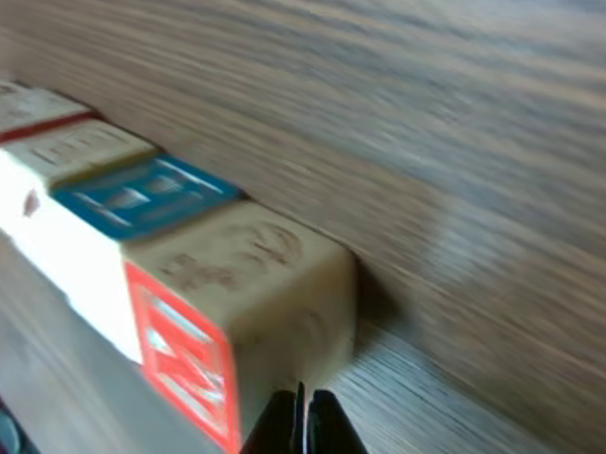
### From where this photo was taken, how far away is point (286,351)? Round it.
Roughly 9 cm

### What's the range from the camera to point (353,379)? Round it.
Roughly 11 cm

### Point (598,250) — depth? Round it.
Roughly 7 cm

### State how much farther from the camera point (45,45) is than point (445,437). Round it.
Roughly 5 cm

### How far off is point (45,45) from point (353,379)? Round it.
Roughly 12 cm

